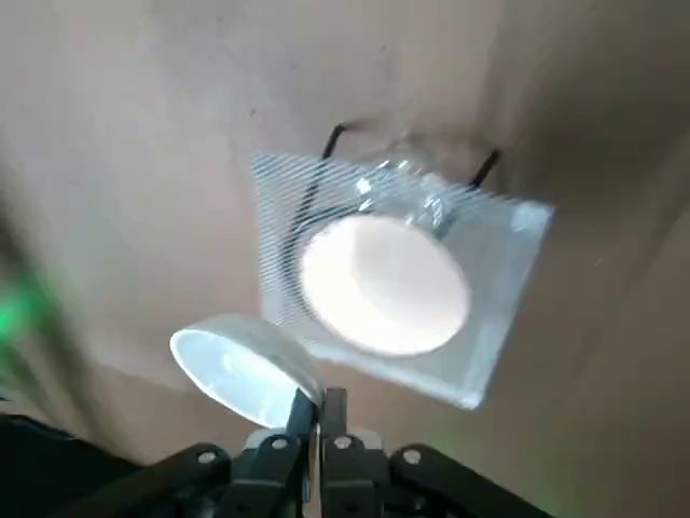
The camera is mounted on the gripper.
<question>Quick one: depth of the spot at pixel column 293, row 45 in centimeters?</question>
<answer>27.8 centimeters</answer>
<question>How far off is the spot at pixel column 335, row 193 from whoever took this picture in centimeters?</question>
<answer>18.2 centimeters</answer>
<question>How far back is the crucible at column 383, row 283 relative to the spot at pixel column 304, row 488, as seen by the camera in centimeters?</question>
<answer>8.5 centimeters</answer>
<question>Which is nearer in depth, the spot at pixel column 162, row 441 or the thin white lid at column 243, row 367?</question>
<answer>the thin white lid at column 243, row 367</answer>
<question>Estimate how far from the lens the spot at pixel column 248, row 182 is. I need it in centimeters.</question>
<answer>35.4 centimeters</answer>
<question>What is the Euclidean distance between the crucible at column 383, row 283 and the spot at pixel column 473, row 108 in centimeters?</question>
<answer>13.9 centimeters</answer>
